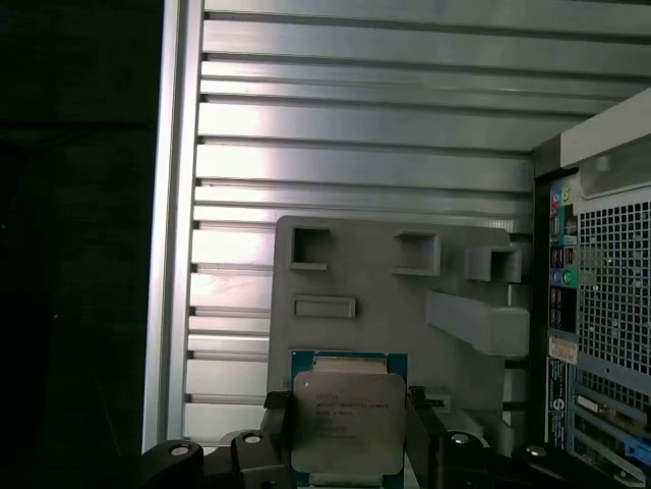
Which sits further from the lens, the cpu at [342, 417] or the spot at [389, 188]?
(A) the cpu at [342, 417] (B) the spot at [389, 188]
(B)
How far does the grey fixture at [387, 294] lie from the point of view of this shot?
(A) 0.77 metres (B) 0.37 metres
(B)
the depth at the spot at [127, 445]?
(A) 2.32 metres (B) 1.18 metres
(B)
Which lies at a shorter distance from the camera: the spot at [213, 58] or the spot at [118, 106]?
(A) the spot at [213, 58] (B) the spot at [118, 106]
(A)
